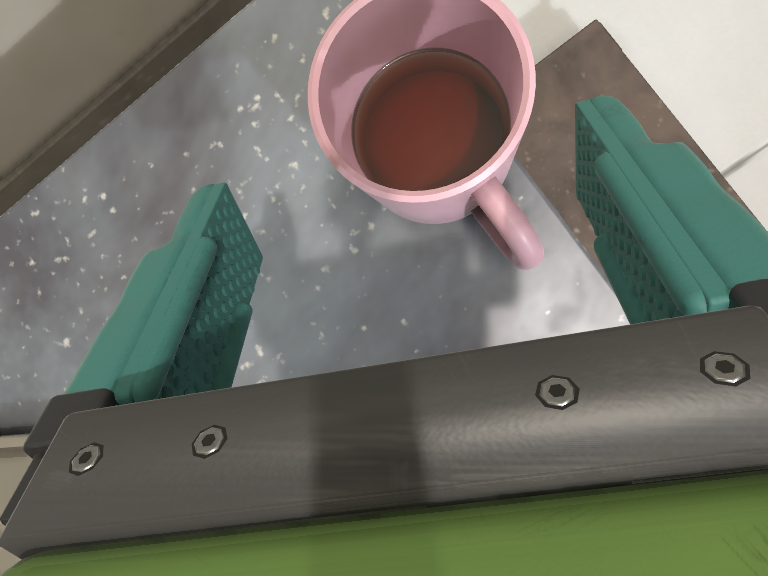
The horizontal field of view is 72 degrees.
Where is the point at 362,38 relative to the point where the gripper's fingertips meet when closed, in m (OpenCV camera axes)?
(-0.013, -0.068, 0.055)

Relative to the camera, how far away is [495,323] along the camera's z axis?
264 millimetres

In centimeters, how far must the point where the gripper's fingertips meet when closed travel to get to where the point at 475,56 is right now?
10.8

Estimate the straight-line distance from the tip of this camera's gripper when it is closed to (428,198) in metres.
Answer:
0.035

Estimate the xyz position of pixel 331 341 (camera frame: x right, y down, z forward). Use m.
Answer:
(-0.028, 0.028, 0.279)

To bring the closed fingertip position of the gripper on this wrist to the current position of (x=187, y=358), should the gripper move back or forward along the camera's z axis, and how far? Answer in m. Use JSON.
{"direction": "back", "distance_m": 0.037}

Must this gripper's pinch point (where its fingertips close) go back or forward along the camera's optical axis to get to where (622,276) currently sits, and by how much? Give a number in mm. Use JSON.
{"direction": "back", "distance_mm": 34}

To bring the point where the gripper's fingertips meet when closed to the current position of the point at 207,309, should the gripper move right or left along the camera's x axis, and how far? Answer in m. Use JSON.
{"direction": "left", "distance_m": 0.047}

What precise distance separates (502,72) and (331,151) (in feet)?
0.264

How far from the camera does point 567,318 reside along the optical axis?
0.259 metres

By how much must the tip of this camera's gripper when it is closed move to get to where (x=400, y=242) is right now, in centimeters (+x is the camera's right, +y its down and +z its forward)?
(0.3, 0.5, 12.2)

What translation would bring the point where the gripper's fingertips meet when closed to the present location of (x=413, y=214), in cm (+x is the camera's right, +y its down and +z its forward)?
(0.7, -0.3, 7.6)

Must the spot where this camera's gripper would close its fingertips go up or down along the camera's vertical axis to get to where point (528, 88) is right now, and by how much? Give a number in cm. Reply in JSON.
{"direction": "up", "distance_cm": 3.8}

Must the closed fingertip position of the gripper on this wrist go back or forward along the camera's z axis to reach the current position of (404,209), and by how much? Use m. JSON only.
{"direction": "forward", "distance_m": 0.061}

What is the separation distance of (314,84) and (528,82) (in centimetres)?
7.5

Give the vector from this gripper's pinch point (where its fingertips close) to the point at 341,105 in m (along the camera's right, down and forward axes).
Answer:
(-0.023, -0.047, 0.069)

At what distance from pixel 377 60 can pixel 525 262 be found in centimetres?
10.8

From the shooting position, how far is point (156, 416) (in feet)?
0.240

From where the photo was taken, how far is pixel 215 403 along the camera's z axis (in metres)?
0.072

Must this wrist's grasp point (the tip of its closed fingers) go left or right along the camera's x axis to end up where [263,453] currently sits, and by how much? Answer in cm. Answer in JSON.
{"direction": "left", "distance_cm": 2.0}
